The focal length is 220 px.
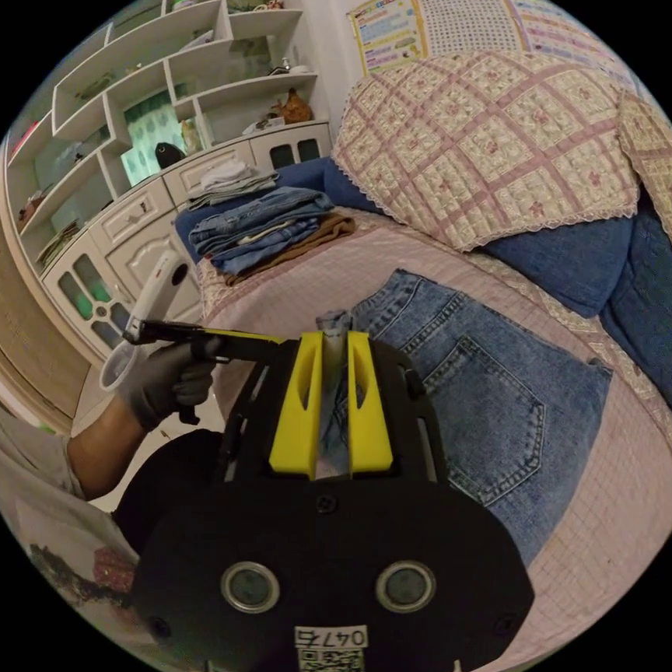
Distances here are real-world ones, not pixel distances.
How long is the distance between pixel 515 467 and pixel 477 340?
0.742ft

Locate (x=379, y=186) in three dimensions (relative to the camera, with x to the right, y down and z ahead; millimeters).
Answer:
(174, -607, 758)

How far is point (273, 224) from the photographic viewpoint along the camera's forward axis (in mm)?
741

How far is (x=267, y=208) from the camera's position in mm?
716

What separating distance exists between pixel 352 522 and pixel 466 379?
34.4 cm

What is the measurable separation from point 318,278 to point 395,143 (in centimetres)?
64.2

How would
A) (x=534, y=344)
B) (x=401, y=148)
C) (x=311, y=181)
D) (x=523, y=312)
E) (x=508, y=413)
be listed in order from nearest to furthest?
(x=508, y=413) < (x=534, y=344) < (x=523, y=312) < (x=401, y=148) < (x=311, y=181)

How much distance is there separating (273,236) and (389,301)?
21.58 inches

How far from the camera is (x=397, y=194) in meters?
0.714

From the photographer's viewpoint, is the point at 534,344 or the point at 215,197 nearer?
the point at 534,344

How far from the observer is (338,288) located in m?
0.578

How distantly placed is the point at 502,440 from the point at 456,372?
13.7cm

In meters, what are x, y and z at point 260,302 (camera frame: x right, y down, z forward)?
(-0.216, -0.097, 0.606)

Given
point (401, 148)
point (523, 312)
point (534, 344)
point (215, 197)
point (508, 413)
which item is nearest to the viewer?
point (508, 413)

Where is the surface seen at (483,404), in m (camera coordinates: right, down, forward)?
(0.232, 0.107, 0.289)

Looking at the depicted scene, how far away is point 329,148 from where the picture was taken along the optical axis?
1.429 metres

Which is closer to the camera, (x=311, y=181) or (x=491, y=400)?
(x=491, y=400)

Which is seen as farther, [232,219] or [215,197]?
[215,197]

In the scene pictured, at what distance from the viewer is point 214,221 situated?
681 mm

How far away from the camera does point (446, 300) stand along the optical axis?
39.2cm

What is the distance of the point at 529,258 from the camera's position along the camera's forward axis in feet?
1.474

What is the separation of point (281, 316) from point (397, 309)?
0.287 m

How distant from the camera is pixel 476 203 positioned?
0.494m
